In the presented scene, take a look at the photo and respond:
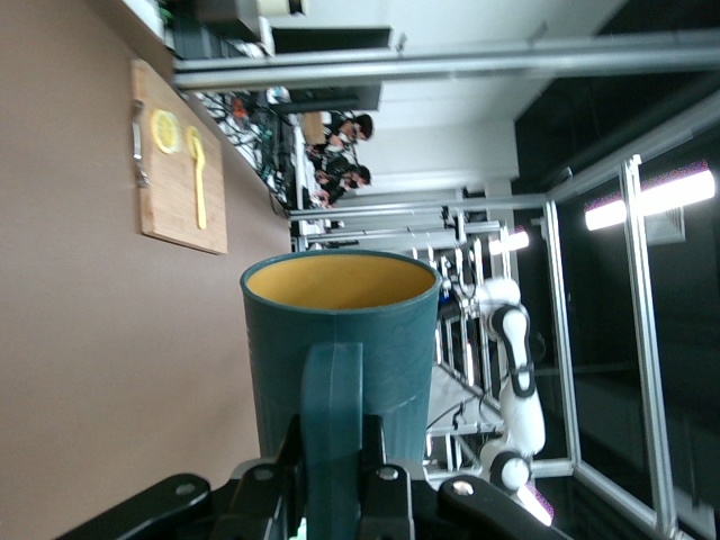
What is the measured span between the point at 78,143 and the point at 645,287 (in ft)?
4.58

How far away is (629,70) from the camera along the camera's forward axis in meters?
0.75

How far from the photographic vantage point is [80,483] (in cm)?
41.9

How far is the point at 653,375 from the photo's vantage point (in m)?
1.28

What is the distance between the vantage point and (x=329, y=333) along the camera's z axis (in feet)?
0.46

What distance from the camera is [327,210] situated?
1.89m

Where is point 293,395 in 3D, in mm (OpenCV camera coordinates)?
(-25, 42, 152)

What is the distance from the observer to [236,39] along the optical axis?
2.634 feet

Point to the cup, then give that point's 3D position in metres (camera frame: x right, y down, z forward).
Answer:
(336, 326), at (-0.009, 0.017, 0.141)

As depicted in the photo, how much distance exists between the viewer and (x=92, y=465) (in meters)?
0.44

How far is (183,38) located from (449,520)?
82.4 centimetres

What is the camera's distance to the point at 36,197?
387mm

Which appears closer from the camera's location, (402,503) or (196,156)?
(402,503)

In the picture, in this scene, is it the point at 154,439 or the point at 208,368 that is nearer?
the point at 154,439

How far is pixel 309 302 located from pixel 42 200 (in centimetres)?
33.9

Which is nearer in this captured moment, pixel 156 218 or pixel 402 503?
pixel 402 503

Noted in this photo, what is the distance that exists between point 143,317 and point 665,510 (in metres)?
1.59

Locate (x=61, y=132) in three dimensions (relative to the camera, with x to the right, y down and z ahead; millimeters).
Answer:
(-299, -141, 427)
